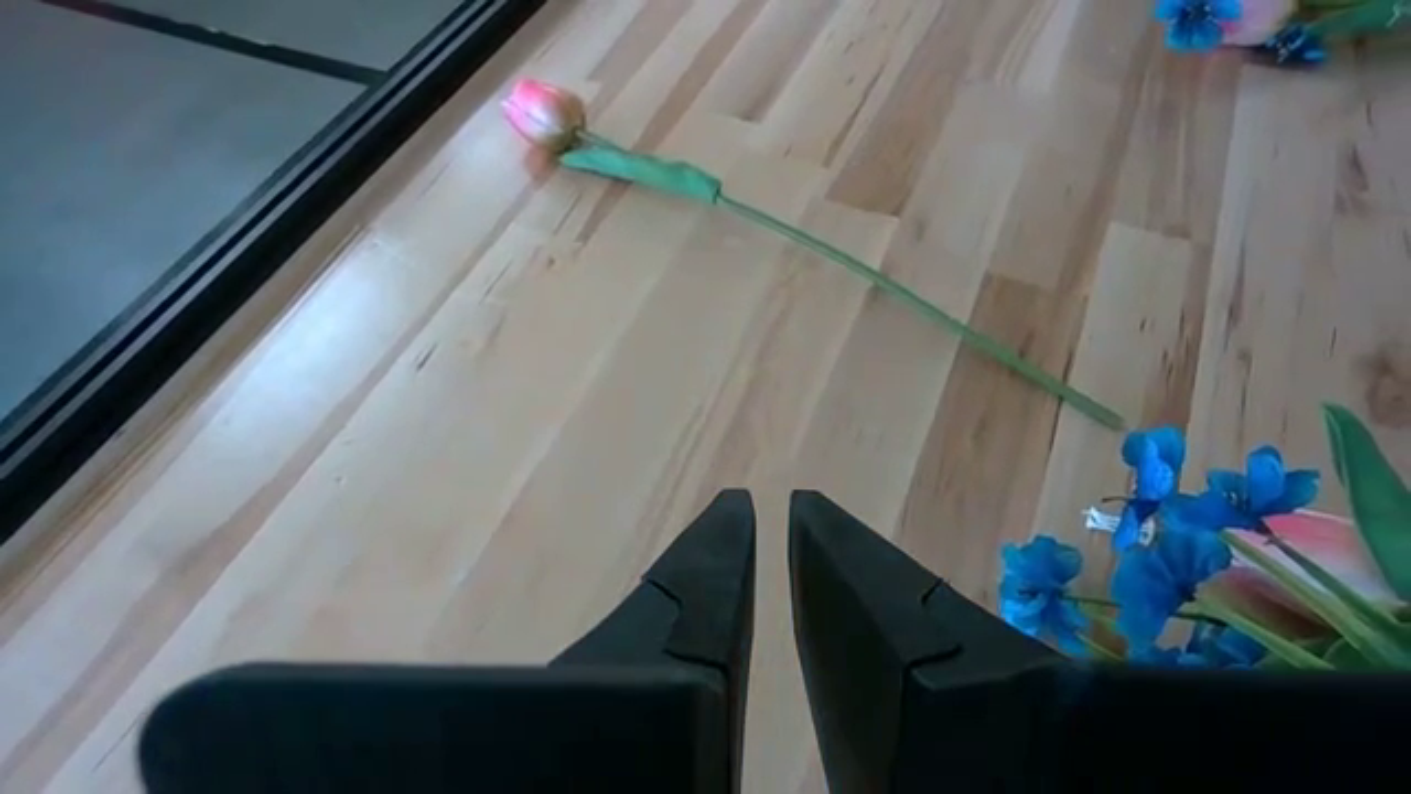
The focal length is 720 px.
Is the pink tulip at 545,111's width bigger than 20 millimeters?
yep

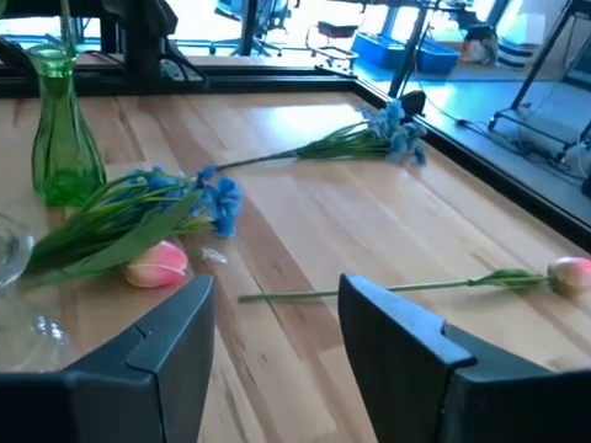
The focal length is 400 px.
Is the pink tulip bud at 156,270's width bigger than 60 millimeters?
nope

